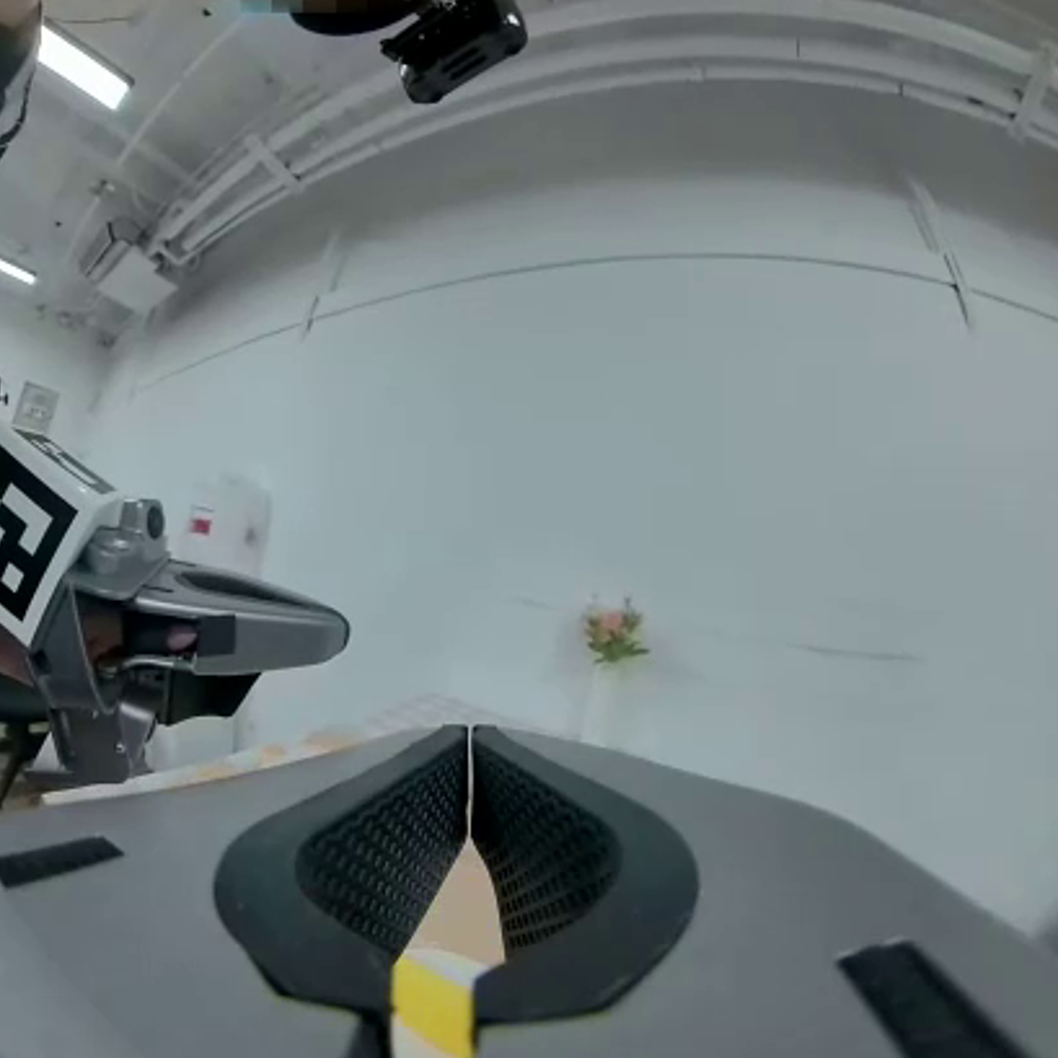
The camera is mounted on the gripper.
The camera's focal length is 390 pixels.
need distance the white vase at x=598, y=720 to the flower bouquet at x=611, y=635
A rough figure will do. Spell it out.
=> Twenty-one centimetres
